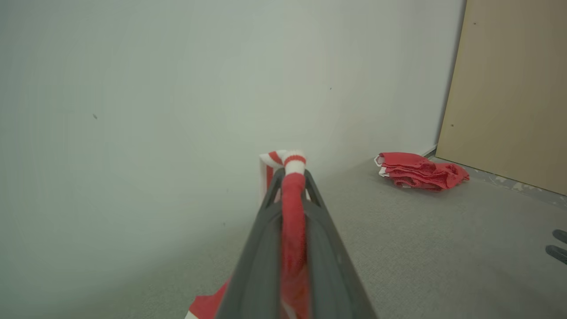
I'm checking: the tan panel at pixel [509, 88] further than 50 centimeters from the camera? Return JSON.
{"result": true}

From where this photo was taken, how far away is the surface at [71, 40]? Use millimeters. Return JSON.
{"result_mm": 315}

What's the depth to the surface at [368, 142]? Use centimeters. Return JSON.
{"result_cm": 85.6}

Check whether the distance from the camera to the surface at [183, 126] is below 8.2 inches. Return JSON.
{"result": false}

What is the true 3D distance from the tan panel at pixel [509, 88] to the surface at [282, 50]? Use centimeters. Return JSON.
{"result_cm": 110.4}

